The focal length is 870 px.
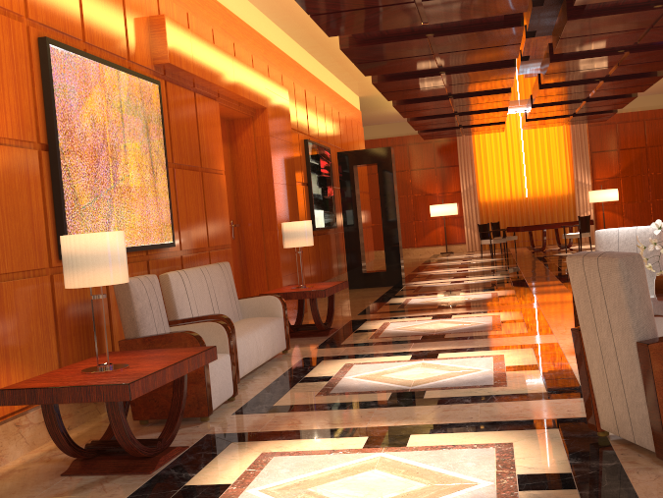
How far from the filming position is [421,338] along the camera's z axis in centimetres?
864

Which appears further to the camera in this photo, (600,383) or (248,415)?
(248,415)

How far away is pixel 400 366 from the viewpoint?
23.3 feet

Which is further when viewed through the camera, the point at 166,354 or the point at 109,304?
the point at 109,304

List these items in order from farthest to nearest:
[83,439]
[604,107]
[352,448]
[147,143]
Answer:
[604,107] > [147,143] > [83,439] > [352,448]

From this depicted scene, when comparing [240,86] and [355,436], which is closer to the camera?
[355,436]

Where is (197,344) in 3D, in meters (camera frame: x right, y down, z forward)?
(-0.86, 0.61, 5.58)

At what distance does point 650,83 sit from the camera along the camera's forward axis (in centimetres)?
1601

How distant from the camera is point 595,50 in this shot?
41.4 feet

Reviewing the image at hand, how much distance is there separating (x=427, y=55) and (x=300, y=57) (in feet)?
11.5

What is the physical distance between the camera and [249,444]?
16.2 ft

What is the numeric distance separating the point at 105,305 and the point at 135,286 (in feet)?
2.05

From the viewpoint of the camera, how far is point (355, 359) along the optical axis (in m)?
7.65

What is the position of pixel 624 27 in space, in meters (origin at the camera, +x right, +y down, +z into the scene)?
(3.56, -2.70, 10.57)

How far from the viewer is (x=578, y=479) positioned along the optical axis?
3805 millimetres

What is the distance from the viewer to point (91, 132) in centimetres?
620

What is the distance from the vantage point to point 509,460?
4.19m

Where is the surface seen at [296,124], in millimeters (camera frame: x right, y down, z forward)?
(-535, -1911, 13330)

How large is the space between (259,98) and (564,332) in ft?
15.4

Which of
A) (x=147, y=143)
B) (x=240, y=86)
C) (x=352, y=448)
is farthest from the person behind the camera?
(x=240, y=86)

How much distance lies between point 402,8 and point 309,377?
3910 mm

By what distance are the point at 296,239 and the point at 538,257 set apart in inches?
478

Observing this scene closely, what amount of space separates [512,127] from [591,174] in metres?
2.76
